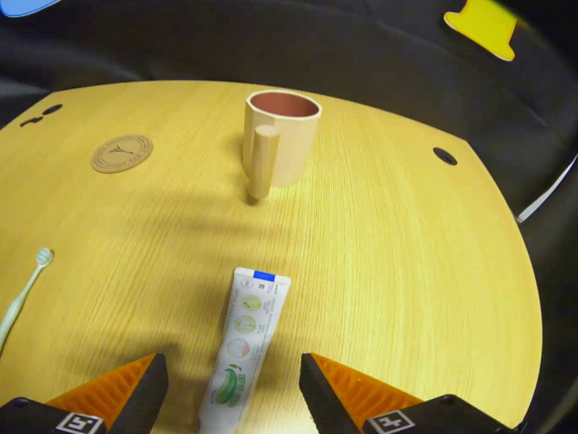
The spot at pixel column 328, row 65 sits 459 millimetres from the camera.
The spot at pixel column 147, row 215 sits 252 millimetres from the camera.
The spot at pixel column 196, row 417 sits 138 millimetres from the camera.
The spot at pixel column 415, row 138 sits 491 millimetres from the camera.
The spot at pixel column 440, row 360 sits 203 millimetres from the camera.
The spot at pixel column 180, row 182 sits 293 millimetres from the camera.
